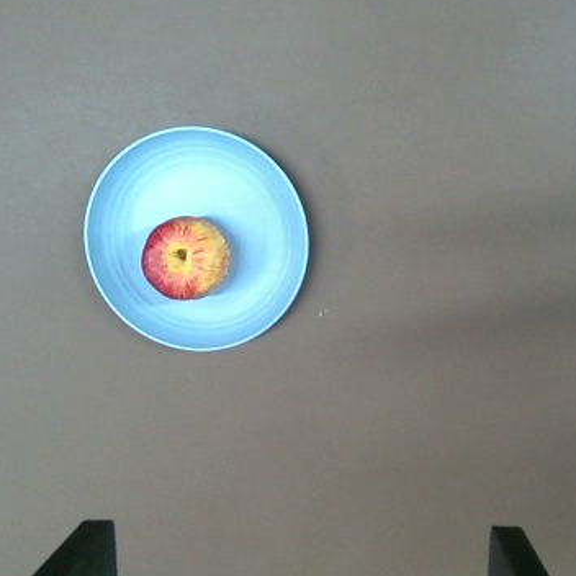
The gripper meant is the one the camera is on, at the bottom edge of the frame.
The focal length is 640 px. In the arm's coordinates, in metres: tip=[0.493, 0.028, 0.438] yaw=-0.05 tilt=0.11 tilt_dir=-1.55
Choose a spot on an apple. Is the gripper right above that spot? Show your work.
Apple: at (187, 251)
Spot straight below the gripper: (328, 295)
Gap right in the picture ≈ -0.115 m
Gap up in the picture ≈ 0.049 m
Picture right, in the arm's axes = (cos(yaw), sin(yaw)) = (cos(-0.05), sin(-0.05)) = (0.999, -0.050)
Picture up, in the arm's axes = (-sin(yaw), cos(yaw)) = (0.050, 0.999)
Move = gap right × picture right + gap up × picture up = -0.115 × (0.999, -0.050) + 0.049 × (0.050, 0.999) = (-0.112, 0.055) m
Goal = tip + move = (0.493, 0.028) + (-0.112, 0.055) = (0.381, 0.083) m
Distance to move = √((-0.112)² + 0.055²) = 0.125 m
Lined up (within 0.02 m)? 0.125 ≥ 0.02, so no
